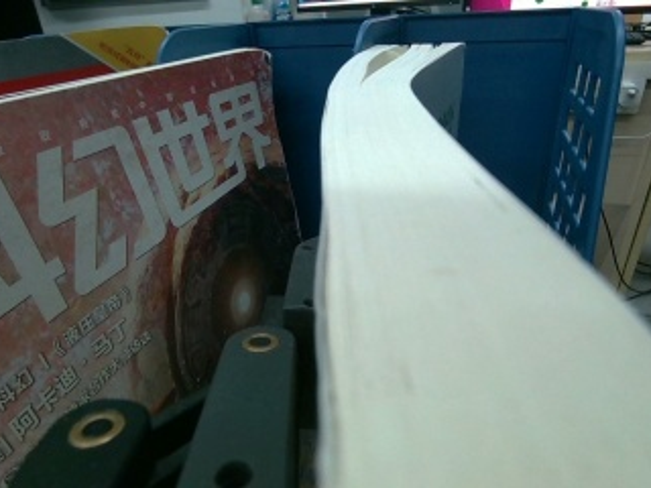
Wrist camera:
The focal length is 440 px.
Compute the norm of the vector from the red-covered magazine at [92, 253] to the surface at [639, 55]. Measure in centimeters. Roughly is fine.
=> 136
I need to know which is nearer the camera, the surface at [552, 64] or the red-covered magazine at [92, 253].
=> red-covered magazine at [92, 253]
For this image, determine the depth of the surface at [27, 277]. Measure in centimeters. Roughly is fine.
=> 11
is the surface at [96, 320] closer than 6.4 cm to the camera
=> no
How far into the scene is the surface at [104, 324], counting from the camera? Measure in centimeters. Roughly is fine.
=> 13
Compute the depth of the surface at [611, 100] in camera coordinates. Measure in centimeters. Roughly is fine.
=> 13
